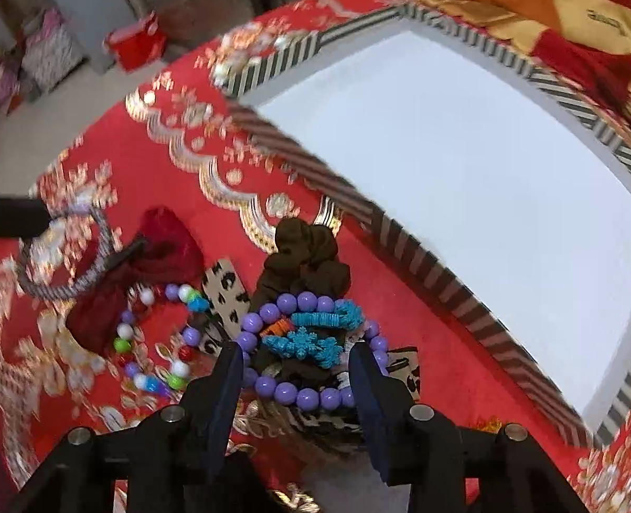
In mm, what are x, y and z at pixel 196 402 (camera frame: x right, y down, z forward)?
(-33, 41, 80)

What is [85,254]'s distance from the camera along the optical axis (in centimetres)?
19.3

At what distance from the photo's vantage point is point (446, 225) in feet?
0.61

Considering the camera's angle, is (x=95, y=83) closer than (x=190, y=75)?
No

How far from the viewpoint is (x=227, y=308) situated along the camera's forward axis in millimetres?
164

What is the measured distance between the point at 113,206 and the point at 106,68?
9.180 ft

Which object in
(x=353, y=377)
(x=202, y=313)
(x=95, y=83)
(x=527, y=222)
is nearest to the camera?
(x=353, y=377)

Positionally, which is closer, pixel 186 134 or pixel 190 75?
pixel 186 134

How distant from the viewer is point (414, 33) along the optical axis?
0.28 m

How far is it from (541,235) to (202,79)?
31.8cm

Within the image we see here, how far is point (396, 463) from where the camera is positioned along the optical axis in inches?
2.47

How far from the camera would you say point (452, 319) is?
0.16 m

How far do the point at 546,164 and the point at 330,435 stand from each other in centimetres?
24.0

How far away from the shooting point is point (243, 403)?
0.505ft

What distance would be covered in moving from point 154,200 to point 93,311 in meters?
0.09

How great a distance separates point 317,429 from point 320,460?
0.02m

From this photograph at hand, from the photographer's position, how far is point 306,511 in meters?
0.13

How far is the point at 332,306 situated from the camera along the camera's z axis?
145 mm

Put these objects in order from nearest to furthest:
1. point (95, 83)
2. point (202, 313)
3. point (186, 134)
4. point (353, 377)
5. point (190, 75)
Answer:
point (353, 377)
point (202, 313)
point (186, 134)
point (190, 75)
point (95, 83)

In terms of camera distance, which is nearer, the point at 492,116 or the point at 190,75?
the point at 492,116

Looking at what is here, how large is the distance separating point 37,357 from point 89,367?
0.06m

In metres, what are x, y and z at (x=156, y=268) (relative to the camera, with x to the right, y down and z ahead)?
(-0.094, 0.007, 0.176)

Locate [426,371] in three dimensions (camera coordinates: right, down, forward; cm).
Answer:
(5.9, 5.9, 15.4)
